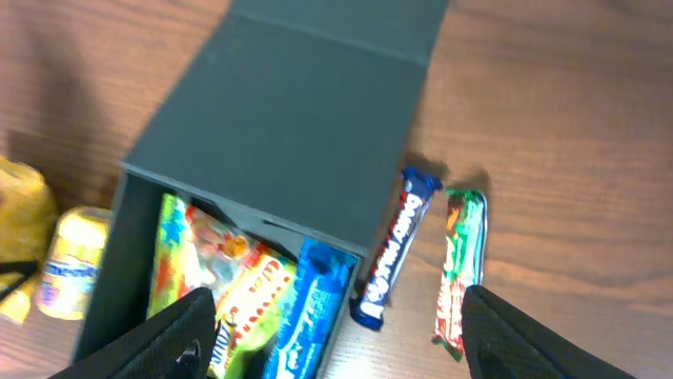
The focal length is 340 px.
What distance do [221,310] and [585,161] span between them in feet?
1.119

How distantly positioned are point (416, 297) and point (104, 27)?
41.4 centimetres

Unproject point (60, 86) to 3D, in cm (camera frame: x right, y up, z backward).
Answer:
(-29.2, 10.8, -36.1)

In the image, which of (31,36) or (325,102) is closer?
(325,102)

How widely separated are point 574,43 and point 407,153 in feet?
0.550

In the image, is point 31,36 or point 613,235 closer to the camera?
point 613,235

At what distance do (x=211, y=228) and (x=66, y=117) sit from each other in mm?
210

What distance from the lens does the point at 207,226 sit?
0.316 m

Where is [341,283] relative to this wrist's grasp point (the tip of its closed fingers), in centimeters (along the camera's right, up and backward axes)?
(0.7, -4.3, -18.2)

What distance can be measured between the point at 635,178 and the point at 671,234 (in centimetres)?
5.3

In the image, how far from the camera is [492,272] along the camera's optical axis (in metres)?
0.300

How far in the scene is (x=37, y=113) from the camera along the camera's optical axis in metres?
0.365

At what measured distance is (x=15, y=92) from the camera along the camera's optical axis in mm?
369

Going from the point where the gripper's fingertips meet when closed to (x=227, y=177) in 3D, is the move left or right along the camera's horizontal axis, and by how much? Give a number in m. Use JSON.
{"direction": "left", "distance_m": 0.079}

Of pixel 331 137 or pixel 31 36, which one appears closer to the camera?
pixel 331 137

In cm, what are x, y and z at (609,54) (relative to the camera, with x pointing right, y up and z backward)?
(23.2, 11.2, -28.4)

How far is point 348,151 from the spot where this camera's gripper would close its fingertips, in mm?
176

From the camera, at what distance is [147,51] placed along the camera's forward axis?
1.133ft

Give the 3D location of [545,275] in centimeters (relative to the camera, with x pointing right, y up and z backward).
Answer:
(18.4, -7.6, -29.4)

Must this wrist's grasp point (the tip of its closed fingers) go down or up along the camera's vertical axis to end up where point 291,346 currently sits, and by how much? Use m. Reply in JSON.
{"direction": "down", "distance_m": 0.096}

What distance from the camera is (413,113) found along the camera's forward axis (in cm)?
30.8

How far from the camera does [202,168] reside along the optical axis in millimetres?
261

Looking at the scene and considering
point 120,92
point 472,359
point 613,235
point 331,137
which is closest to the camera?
point 472,359

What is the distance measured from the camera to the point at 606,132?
28.6 cm

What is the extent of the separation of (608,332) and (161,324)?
358 millimetres

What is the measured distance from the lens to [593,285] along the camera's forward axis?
28.8 centimetres

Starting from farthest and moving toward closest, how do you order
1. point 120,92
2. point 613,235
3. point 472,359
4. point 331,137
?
point 120,92, point 613,235, point 331,137, point 472,359
